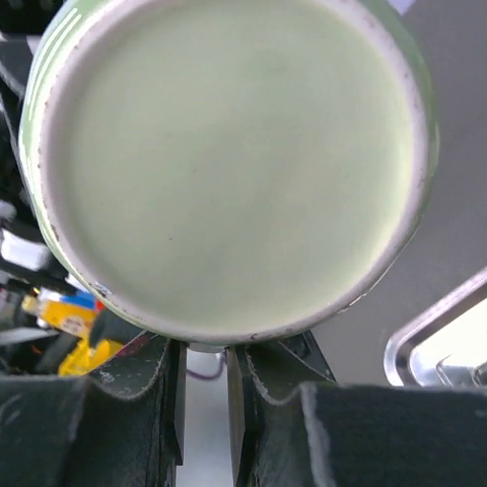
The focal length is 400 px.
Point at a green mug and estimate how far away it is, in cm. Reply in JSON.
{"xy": [228, 156], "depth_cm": 7.3}
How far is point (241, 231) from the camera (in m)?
0.078
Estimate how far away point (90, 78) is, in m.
0.069
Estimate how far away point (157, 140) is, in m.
0.073
